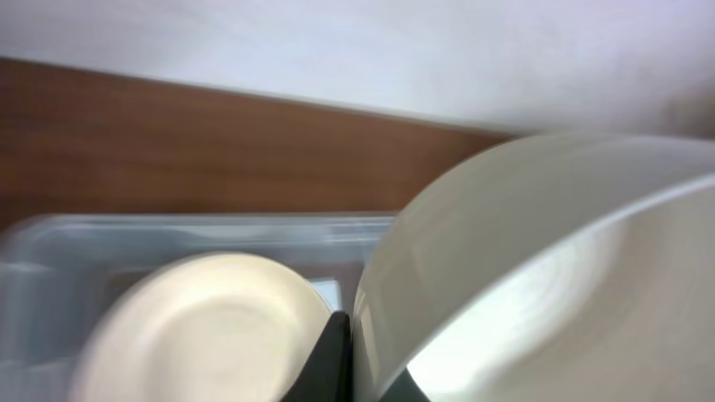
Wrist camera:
Q: Tell me which of the surface at [430, 59] and the surface at [663, 309] is more distant from the lens. Answer in JSON.
A: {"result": "surface at [430, 59]"}
Q: Tell me the distance from the viewpoint to the surface at [232, 274]. Use cm. Answer in JSON.
A: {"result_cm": 34.1}
Q: Now find how far the surface at [264, 27] is from the surface at [3, 228]. Use cm. Answer in JSON.
A: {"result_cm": 31.4}
Q: Give me the range from the camera to the surface at [134, 135]. Use cm. Answer in JSON.
A: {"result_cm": 40.9}
Q: closest to cam between the surface at [264, 27] and the surface at [375, 118]? Answer in JSON.
A: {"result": "surface at [264, 27]"}
Q: What distance is the surface at [3, 228] from the camera at (cm)? Answer in JSON.
A: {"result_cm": 33.6}
